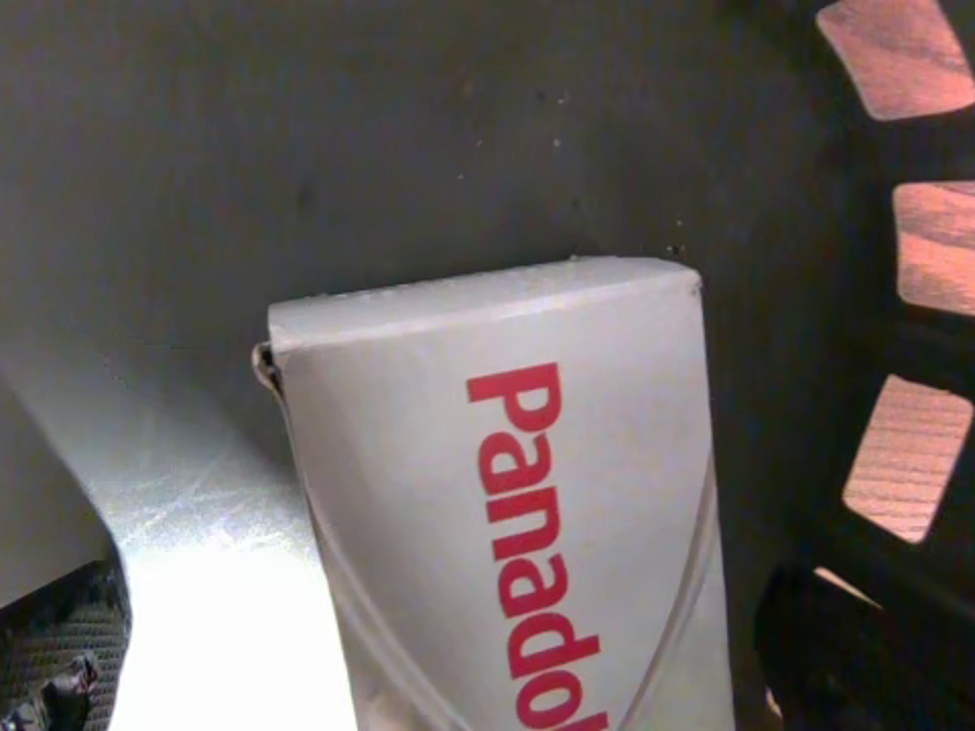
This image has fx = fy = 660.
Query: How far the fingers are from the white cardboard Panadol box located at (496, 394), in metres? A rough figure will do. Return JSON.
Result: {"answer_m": 0.04}
